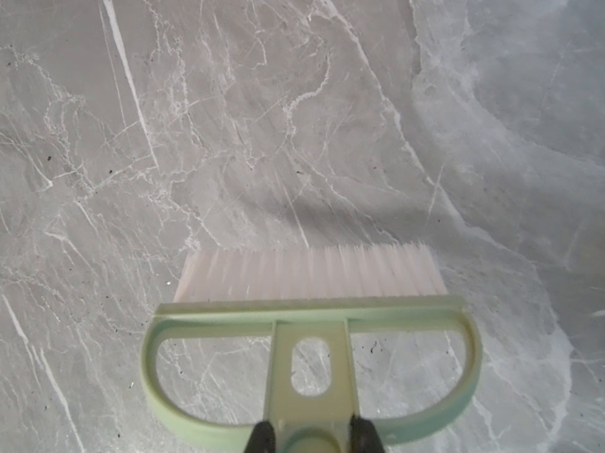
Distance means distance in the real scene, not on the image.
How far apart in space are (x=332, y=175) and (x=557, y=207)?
0.373 feet

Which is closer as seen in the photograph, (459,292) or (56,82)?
(459,292)

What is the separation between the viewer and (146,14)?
0.866 ft

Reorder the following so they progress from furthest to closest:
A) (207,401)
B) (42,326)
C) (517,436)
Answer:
(42,326) > (207,401) > (517,436)

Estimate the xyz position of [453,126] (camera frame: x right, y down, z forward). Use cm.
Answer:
(8.1, -5.1, 21.6)

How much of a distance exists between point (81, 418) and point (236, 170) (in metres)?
0.149

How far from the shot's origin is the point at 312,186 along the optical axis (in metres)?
0.224

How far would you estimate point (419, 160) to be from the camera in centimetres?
21.6

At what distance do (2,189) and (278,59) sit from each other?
0.617ft

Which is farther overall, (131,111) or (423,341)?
(131,111)

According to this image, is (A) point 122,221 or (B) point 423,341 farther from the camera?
(A) point 122,221

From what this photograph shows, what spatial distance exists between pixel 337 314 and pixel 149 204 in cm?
15.8

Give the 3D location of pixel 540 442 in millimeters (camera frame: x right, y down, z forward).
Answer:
(107, 90, 185)

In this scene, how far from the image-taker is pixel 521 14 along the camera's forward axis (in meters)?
0.220

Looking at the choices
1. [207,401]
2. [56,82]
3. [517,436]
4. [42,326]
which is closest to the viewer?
[517,436]

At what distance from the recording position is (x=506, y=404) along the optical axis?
0.623 ft

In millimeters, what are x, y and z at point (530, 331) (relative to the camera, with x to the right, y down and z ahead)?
(108, 46, 193)

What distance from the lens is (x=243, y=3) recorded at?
0.828 ft

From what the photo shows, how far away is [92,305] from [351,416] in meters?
0.193

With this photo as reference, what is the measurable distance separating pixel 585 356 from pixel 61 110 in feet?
1.046

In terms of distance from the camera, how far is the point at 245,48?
24.7 cm

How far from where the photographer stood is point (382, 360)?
0.203 m

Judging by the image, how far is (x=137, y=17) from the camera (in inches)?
10.44
